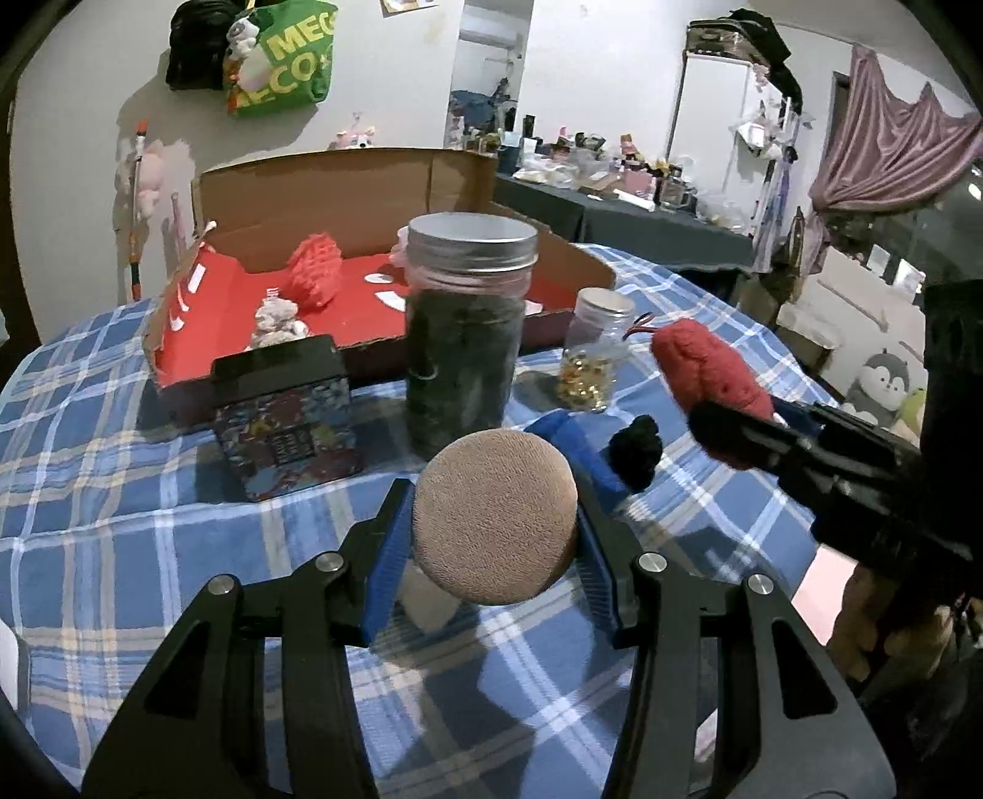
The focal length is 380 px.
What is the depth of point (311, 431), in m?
0.161
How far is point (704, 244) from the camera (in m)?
1.168
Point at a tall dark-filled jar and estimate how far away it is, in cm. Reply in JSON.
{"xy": [469, 270], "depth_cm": 13.9}
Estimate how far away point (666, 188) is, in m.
1.235
